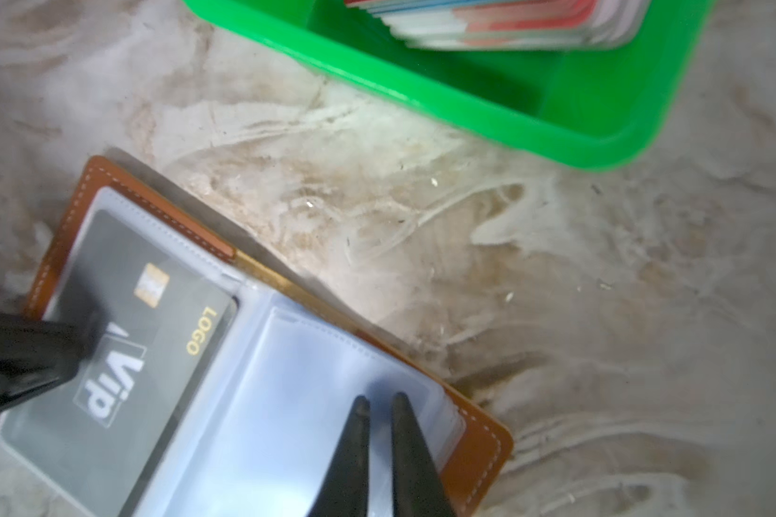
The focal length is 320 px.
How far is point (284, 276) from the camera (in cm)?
10.5
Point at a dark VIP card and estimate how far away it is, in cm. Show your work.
Location: (94, 431)
Endpoints: (51, 480), (169, 254)
Apparent span = sqrt((169 - 51)^2 + (480 - 254)^2) = 255 px
Real span ≈ 8.5 cm
Distance = focal length * real span / apparent span = 320 * 8.5 / 255 = 10.7 cm
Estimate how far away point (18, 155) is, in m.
0.112
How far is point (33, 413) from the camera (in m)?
0.107
